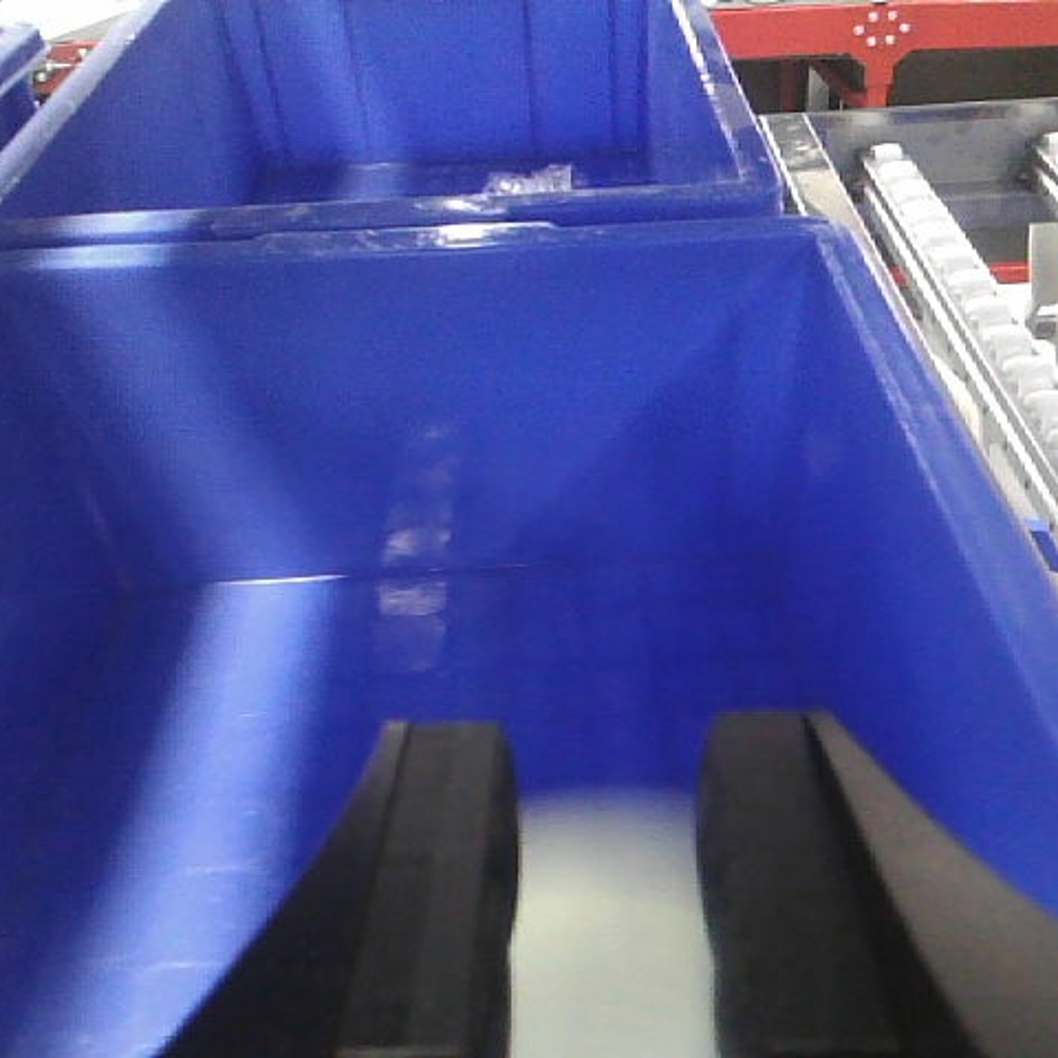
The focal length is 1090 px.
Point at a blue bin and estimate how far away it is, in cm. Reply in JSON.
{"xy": [217, 120], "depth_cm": 75.0}
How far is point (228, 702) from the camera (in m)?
0.468
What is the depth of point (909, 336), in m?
0.381
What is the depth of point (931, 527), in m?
0.323
